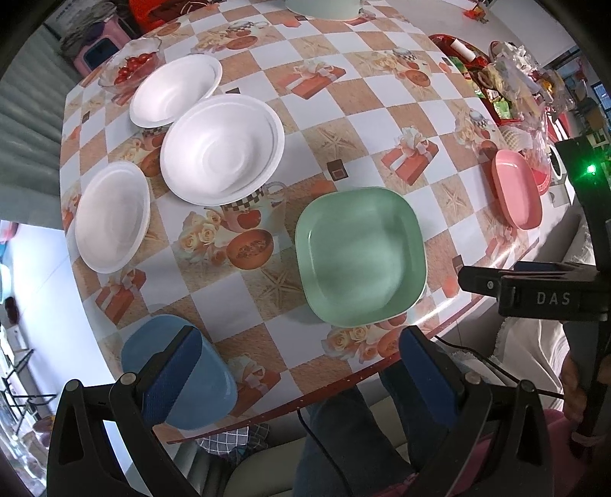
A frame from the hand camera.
Guess how far the surface at column 350, row 167 is from the lens. Reply in plain English. The surface at column 350, row 167 sits about 26 centimetres away.
At what distance from the camera does the surface at column 482, row 338 appear? Reply in plain English. 82 centimetres or so.
is the surface at column 201, row 231 closer than 10 centimetres to the camera
Return a boolean. false
Is the camera more than 20 centimetres away from the surface at column 353, row 364? Return a boolean. true
How far do you reckon the surface at column 350, row 167 is from the surface at column 201, row 231? Reply in plain English. My estimate is 18 centimetres.
